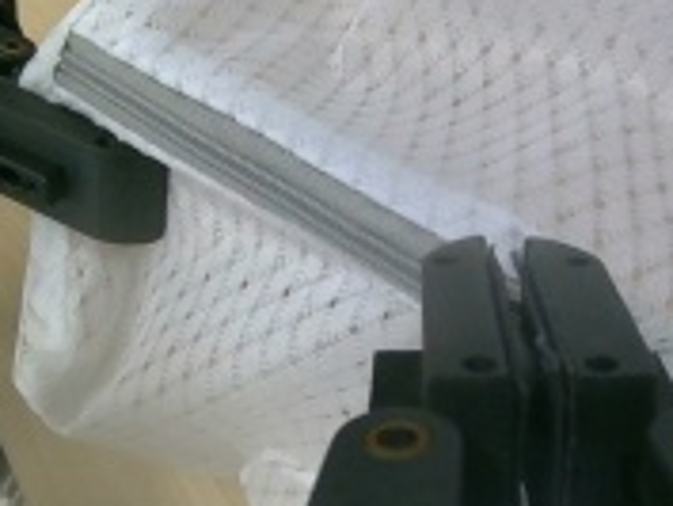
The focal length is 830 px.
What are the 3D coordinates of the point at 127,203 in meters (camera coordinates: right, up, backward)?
(-0.036, 0.009, -0.149)

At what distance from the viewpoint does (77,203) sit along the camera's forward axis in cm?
14.7

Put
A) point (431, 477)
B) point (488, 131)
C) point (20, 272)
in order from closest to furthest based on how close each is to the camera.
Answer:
point (431, 477), point (488, 131), point (20, 272)

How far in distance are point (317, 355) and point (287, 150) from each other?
3.6cm

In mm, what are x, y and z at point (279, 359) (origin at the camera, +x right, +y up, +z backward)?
(-9, -18, -144)

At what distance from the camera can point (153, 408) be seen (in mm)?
169

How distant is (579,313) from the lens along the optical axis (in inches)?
3.27

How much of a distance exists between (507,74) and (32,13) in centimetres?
27.7

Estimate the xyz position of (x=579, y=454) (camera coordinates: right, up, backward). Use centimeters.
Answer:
(2.2, -1.8, -7.4)

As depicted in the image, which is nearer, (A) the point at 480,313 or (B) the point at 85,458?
(A) the point at 480,313

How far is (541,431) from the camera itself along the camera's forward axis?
0.079 meters

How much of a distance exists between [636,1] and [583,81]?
0.019 m

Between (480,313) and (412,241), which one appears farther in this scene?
(412,241)

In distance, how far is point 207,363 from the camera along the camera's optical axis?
0.518 ft

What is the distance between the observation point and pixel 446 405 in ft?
0.247

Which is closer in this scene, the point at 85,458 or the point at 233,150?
the point at 233,150

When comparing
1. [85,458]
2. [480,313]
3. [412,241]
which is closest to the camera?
[480,313]

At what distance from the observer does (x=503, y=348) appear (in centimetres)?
7.9

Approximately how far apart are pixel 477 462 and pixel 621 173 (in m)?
0.100

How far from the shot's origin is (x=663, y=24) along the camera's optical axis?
0.517 feet

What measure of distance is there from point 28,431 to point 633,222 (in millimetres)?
222

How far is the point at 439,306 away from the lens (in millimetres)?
87
